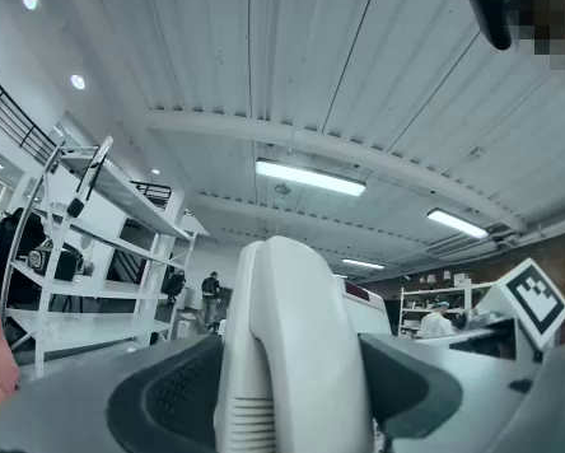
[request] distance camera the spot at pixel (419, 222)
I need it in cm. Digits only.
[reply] 305.5
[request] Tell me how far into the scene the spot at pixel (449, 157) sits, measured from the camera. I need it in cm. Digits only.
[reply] 165.3
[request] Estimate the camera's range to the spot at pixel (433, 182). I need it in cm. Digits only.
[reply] 185.7
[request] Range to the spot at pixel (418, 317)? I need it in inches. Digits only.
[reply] 150.0
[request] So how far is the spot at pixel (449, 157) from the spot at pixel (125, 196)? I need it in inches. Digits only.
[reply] 132.3
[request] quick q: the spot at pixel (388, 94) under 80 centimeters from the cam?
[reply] No.
